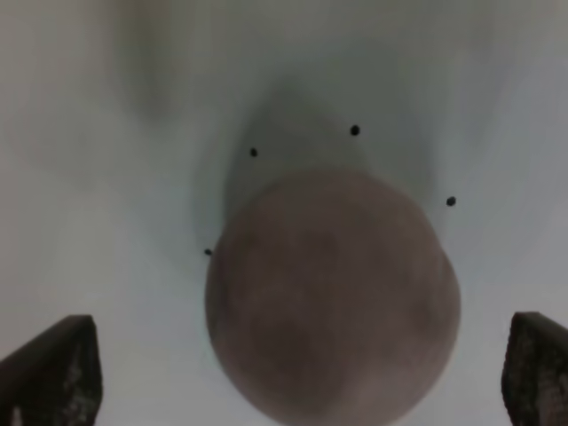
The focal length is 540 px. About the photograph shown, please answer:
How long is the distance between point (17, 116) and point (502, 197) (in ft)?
0.49

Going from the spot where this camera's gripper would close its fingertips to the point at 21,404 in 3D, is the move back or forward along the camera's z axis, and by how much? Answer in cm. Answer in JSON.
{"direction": "back", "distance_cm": 2.4}

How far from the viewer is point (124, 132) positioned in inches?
6.46

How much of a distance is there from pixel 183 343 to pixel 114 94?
8.3cm

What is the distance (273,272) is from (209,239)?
51mm

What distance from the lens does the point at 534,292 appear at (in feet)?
0.56

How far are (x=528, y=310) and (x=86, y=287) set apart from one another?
0.465 ft

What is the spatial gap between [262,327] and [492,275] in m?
0.08

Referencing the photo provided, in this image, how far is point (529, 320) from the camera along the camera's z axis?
11.5cm

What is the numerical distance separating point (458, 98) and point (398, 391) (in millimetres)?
84

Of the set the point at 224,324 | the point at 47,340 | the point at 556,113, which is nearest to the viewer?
the point at 47,340

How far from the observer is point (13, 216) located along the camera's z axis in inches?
6.80

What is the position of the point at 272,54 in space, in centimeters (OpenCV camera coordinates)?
(-0.4, -4.6, 15.7)

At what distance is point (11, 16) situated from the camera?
6.20 inches

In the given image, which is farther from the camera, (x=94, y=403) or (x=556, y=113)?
(x=556, y=113)

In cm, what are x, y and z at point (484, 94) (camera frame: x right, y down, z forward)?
(5.7, -3.4, 15.7)

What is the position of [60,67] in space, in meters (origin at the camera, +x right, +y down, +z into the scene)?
(-0.066, -0.043, 0.160)

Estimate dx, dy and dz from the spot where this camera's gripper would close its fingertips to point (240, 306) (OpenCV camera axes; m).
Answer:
(-0.013, -0.008, 0.008)

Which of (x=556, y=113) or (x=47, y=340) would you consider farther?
(x=556, y=113)

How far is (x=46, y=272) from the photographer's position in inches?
6.97

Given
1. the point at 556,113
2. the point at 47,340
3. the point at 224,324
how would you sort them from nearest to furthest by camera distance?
the point at 47,340
the point at 224,324
the point at 556,113

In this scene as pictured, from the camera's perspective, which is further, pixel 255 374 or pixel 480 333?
pixel 480 333

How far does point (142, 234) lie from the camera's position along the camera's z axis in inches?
6.78

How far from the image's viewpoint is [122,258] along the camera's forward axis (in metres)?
0.17

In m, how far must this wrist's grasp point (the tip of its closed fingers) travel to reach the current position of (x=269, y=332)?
0.007

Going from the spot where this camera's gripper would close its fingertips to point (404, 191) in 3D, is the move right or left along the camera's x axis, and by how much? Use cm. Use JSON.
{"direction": "right", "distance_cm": 3.3}

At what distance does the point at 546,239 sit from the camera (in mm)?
166
